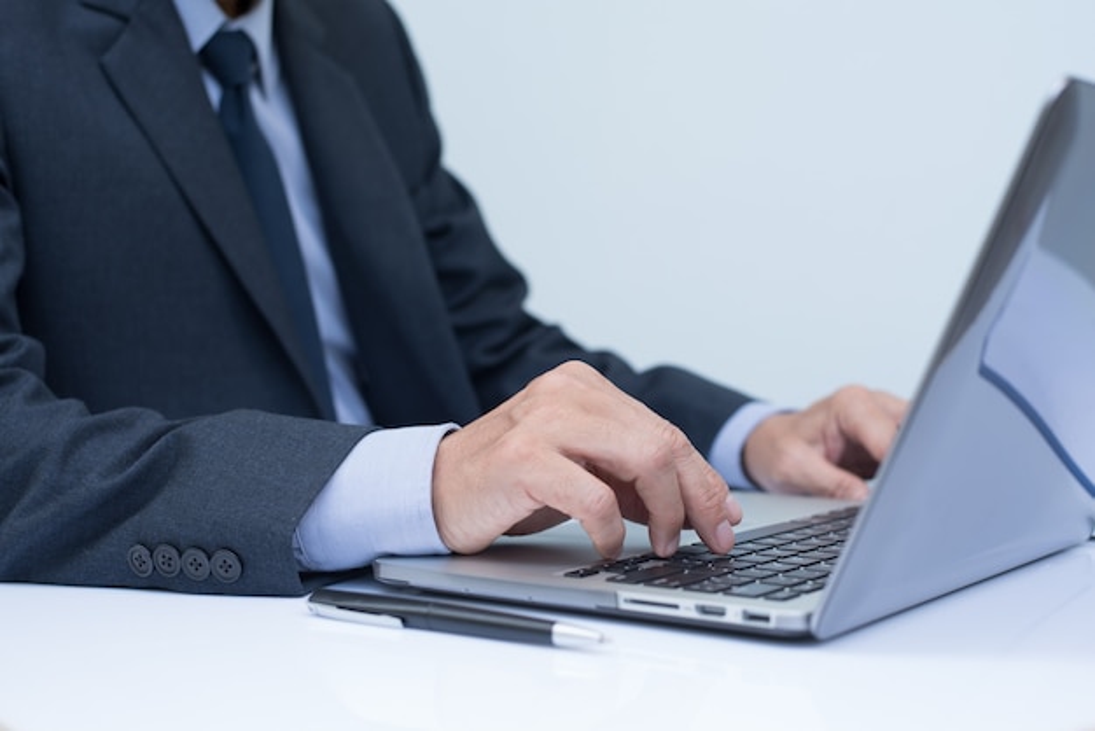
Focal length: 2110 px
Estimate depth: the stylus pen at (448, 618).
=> Around 93.9 cm.
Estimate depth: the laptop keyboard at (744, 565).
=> Around 98.8 cm.
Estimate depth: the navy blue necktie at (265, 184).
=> Around 148.5 cm.
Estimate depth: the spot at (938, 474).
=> Around 88.8 cm.
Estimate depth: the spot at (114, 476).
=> Around 107.9 cm.
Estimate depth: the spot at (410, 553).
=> Around 104.3 cm.
